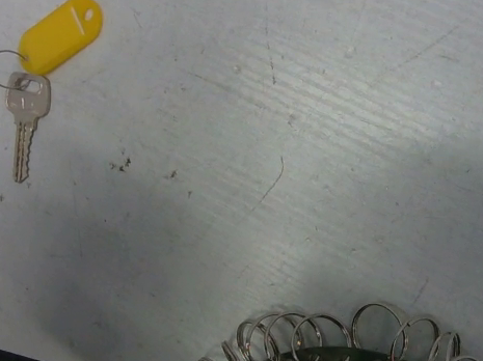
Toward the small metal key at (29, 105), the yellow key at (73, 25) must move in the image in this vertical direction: down.
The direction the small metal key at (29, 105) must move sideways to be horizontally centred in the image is right.
